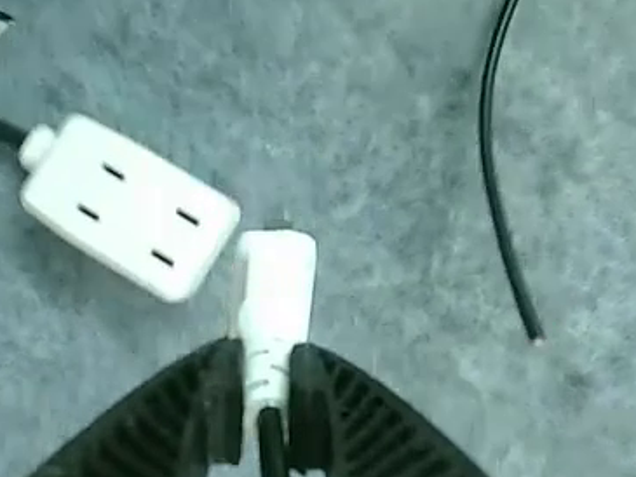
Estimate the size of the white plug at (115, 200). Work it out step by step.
Physical size: about 5.9 cm
Opposite edges: (22, 145), (215, 260)
Size in the image = sqrt((215 - 22)^2 + (260 - 145)^2) = 225 px
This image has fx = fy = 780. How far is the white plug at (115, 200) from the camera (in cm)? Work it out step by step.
Depth = focal length * physical size / size in the image = 780 * 5.9 / 225 = 20.5 cm
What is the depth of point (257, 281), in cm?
13.4
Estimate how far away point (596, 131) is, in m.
0.22
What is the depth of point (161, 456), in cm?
9.9
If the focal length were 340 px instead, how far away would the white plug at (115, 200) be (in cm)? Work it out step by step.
Depth = focal length * physical size / size in the image = 340 * 5.9 / 225 = 8.9 cm
